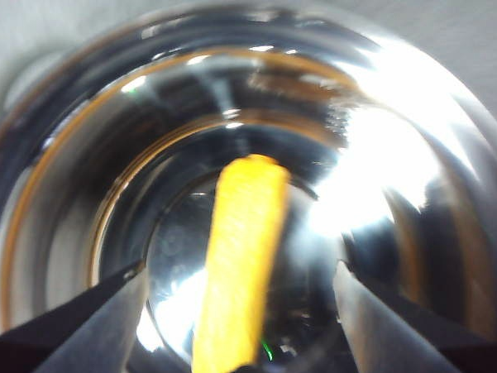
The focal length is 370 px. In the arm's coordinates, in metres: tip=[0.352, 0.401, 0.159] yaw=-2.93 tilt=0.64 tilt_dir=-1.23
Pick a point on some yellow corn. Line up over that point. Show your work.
Yellow corn: pixel (242, 248)
Spot straight below the gripper: (251, 278)
Offset right in the picture ≈ -0.004 m
Offset up in the picture ≈ 0.015 m
Picture right, in the arm's axes = (cos(yaw), sin(yaw)) = (cos(-2.93), sin(-2.93)) = (-0.978, -0.210)
Picture up, in the arm's axes = (-sin(yaw), cos(yaw)) = (0.210, -0.978)
Move = offset right · picture right + offset up · picture up = -0.004 · (-0.978, -0.210) + 0.015 · (0.210, -0.978) = (0.007, -0.014) m
New position = tip + move = (0.352, 0.401) + (0.007, -0.014) = (0.359, 0.387) m
Length of the move = √(0.007² + (-0.014)²) = 0.016 m
Lined up to begin with (within 0.02 m)? 0.016 < 0.02, so yes
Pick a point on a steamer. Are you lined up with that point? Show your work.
Steamer: pixel (69, 165)
Spot straight below the gripper: (251, 278)
Offset right in the picture ≈ -0.095 m
Offset up in the picture ≈ 0.055 m
Picture right, in the arm's axes = (cos(yaw), sin(yaw)) = (cos(-2.93), sin(-2.93)) = (-0.978, -0.210)
Picture up, in the arm's axes = (-sin(yaw), cos(yaw)) = (0.210, -0.978)
Move = offset right · picture right + offset up · picture up = -0.095 · (-0.978, -0.210) + 0.055 · (0.210, -0.978) = (0.104, -0.034) m
New position = tip + move = (0.352, 0.401) + (0.104, -0.034) = (0.456, 0.367) m
Length of the move = √(0.104² + (-0.034)²) = 0.109 m
Lined up (within 0.02 m)? 0.109 ≥ 0.02, so no
